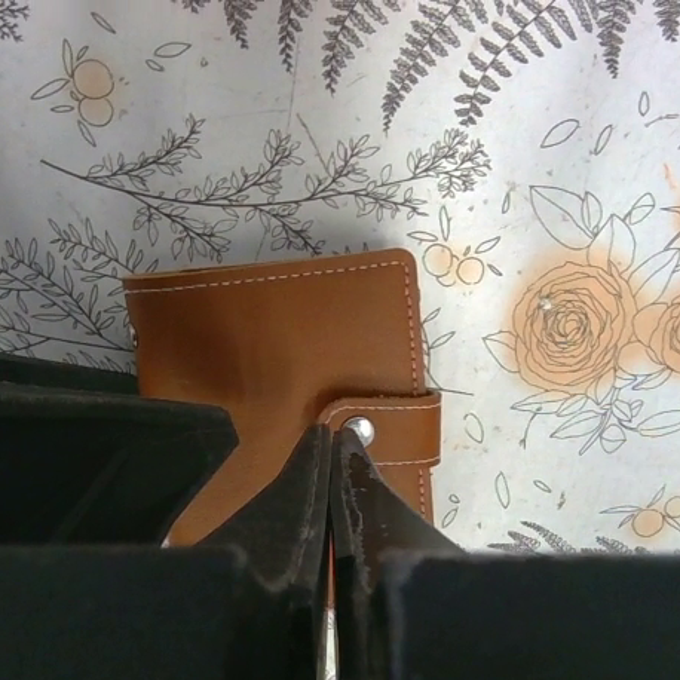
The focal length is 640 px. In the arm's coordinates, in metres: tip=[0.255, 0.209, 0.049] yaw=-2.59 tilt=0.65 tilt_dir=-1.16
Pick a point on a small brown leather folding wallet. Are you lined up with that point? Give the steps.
Small brown leather folding wallet: pixel (279, 340)
Where the gripper would land if it went straight down: (322, 406)
Error right in the image ~ -0.011 m
Error up in the image ~ 0.018 m
Image right, in the arm's axes = (cos(yaw), sin(yaw)) = (cos(-2.59), sin(-2.59)) = (-0.852, -0.524)
Image up, in the arm's axes = (-sin(yaw), cos(yaw)) = (0.524, -0.852)
Move = error right * image right + error up * image up = -0.011 * (-0.852, -0.524) + 0.018 * (0.524, -0.852) = (0.019, -0.010) m
Target = tip + move = (0.255, 0.209) + (0.019, -0.010) = (0.274, 0.199) m
Distance to move = sqrt(0.019**2 + (-0.010)**2) = 0.021 m
Lined up (within 0.02 m)? 0.021 >= 0.02, so no
